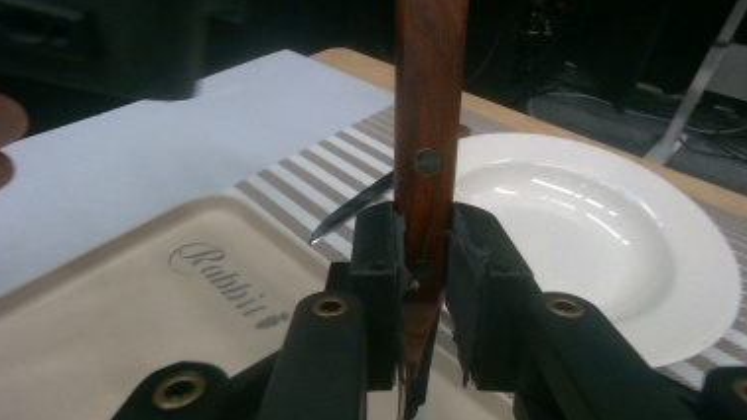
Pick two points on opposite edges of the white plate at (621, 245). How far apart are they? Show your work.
True size: about 20.6 cm
Edges: (466, 140), (730, 322)
Size in pixels = sqrt((730 - 466)^2 + (322 - 140)^2) = 321 px
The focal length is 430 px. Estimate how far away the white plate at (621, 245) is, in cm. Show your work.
Distance = focal length * true size / size in pixels = 430 * 20.6 / 321 = 27.6 cm
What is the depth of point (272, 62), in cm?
55.1
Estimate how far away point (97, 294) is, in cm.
27.0
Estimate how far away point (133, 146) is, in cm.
40.1
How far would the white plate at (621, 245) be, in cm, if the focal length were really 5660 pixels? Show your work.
Distance = focal length * true size / size in pixels = 5660 * 20.6 / 321 = 363.2 cm
